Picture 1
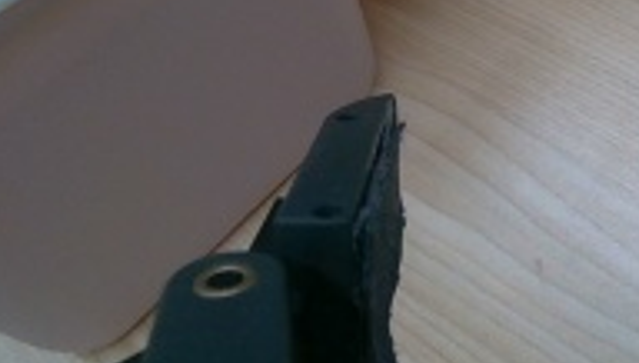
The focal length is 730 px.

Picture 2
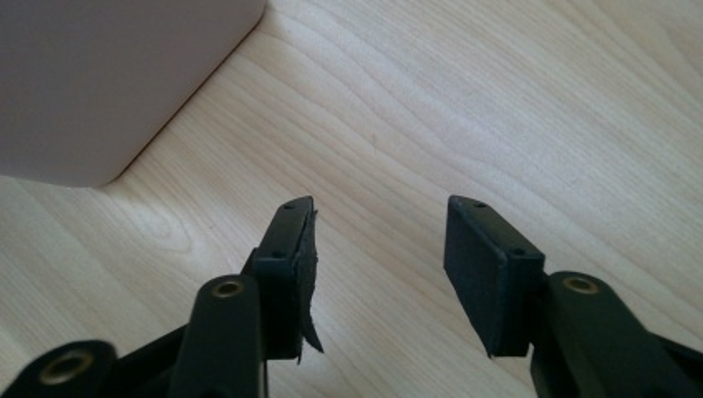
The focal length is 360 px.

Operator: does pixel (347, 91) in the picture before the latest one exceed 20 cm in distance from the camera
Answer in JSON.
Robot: {"result": true}
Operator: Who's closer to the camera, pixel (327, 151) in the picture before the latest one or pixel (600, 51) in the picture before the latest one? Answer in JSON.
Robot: {"result": "pixel (327, 151) in the picture before the latest one"}
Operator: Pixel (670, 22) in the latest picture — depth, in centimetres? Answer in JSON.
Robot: {"result_cm": 18}
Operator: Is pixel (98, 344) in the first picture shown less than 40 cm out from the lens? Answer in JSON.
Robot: {"result": true}
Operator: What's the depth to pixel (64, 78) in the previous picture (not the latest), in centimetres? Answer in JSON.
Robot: {"result_cm": 18}
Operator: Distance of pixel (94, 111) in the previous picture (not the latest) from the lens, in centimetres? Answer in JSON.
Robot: {"result_cm": 19}
